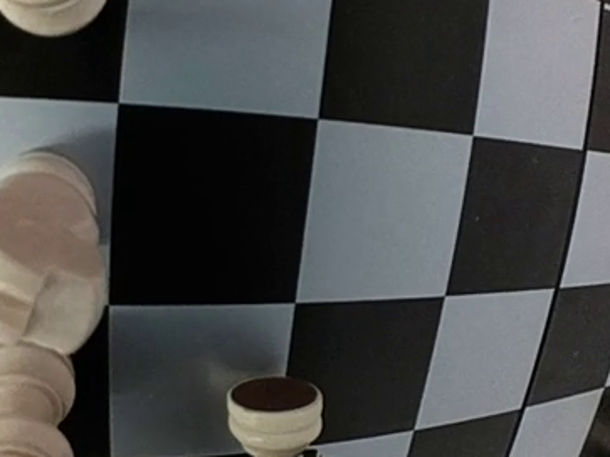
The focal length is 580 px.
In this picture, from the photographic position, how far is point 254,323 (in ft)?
0.321

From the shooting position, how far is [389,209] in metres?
0.101

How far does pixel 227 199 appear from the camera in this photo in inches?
3.53

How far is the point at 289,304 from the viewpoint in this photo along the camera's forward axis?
0.325 feet

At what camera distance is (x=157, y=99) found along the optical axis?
8.1 cm

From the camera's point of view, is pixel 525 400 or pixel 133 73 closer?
pixel 133 73

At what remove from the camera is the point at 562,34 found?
0.106m

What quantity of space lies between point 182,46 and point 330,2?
0.081 ft

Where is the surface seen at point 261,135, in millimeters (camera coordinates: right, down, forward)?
(-7, -14, 89)

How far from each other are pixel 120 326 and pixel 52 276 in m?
0.044

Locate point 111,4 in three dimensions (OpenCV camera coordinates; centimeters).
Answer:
(-2.8, -3.2, 7.5)

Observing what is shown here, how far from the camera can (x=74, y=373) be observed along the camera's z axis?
0.086m

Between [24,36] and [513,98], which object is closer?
[24,36]

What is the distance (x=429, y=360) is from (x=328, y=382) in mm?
22

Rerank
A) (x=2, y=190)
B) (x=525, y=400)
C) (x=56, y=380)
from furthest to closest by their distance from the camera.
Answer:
(x=525, y=400) > (x=56, y=380) > (x=2, y=190)

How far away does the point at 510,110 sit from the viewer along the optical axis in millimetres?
105

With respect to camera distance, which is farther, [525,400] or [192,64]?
[525,400]

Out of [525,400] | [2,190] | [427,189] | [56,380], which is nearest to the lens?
[2,190]

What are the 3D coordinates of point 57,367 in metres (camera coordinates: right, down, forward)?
(-0.037, 0.021, 0.080)

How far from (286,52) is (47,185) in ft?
0.141

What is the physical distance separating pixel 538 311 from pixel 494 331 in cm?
1.3

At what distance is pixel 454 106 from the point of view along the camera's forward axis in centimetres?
10.0
